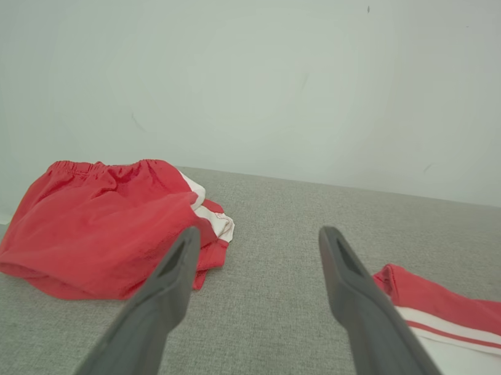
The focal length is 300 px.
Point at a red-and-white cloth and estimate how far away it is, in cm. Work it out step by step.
Pixel: (103, 214)
Edge pixels: (7, 230), (233, 228)
Span in pixels = √((233 − 7)² + (230 − 228)²) = 226 px
Physical span ≈ 21.1 cm
Distance = focal length × physical span / span in pixels = 300 × 21.1 / 226 = 28.0 cm
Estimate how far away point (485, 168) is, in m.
0.560
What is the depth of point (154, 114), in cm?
56.4
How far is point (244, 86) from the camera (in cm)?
52.7
